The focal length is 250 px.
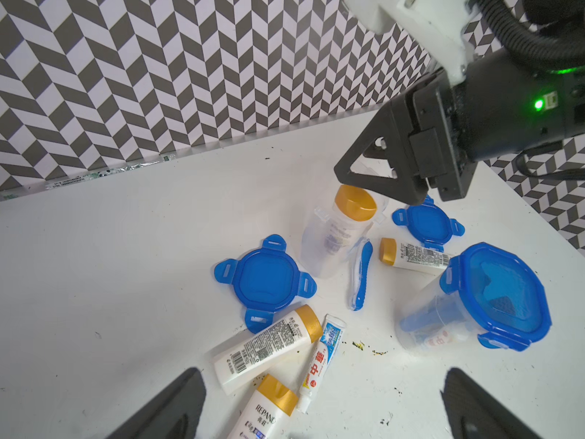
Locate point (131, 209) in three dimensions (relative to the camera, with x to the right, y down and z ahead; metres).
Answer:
(-0.225, -0.011, 0.368)

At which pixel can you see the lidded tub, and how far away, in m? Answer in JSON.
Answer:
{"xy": [430, 323], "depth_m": 0.243}

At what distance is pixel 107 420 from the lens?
238 millimetres

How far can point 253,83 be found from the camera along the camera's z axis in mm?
443

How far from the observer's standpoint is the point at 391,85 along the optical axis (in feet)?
2.021

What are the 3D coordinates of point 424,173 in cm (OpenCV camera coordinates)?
(8.5, -2.7, 15.2)

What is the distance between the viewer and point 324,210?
0.839 feet

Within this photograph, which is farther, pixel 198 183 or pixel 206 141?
pixel 206 141

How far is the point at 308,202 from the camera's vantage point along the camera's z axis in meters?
0.415

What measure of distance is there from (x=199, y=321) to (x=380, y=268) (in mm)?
256

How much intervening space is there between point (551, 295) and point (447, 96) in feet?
1.474

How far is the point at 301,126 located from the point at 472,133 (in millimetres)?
433

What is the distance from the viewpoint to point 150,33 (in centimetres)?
33.9

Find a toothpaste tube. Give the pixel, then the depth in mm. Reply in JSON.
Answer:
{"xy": [321, 357], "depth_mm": 274}

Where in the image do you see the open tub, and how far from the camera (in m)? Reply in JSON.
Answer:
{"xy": [319, 250], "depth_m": 0.295}

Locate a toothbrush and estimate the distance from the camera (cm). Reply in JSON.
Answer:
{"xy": [359, 273], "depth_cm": 33.8}

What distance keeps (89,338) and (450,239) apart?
1.676 feet

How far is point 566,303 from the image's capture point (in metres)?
0.362

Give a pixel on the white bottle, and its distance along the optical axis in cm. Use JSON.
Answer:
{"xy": [355, 203], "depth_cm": 23.7}

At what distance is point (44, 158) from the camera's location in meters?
0.374

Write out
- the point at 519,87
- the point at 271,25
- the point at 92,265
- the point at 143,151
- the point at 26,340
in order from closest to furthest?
the point at 519,87 → the point at 26,340 → the point at 92,265 → the point at 271,25 → the point at 143,151

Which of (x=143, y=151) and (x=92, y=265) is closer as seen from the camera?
(x=92, y=265)
